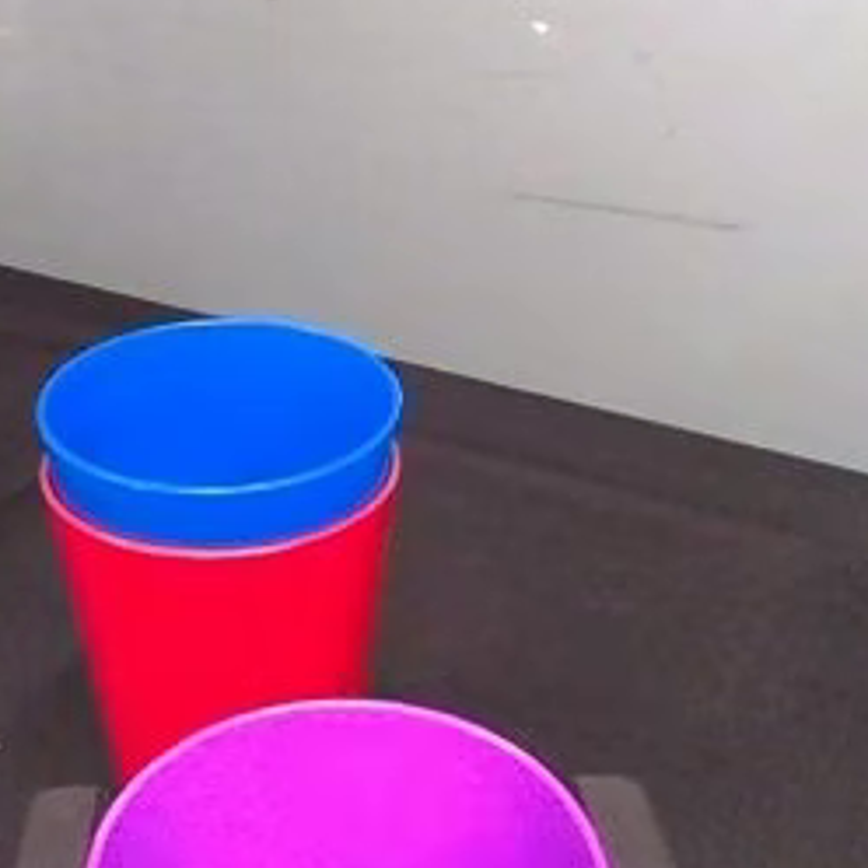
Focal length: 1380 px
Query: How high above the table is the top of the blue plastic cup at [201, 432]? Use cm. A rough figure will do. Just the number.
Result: 9
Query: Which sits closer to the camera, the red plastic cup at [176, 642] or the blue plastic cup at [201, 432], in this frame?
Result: red plastic cup
